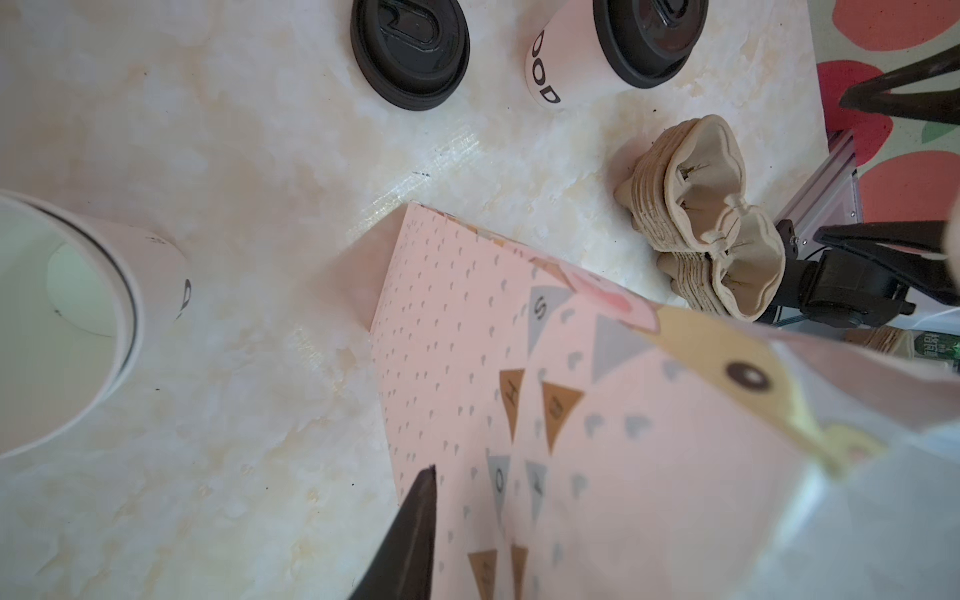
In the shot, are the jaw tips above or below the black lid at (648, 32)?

Below

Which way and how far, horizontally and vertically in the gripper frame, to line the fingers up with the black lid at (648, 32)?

4.3 inches right, then 5.1 inches up

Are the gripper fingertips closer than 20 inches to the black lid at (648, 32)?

Yes

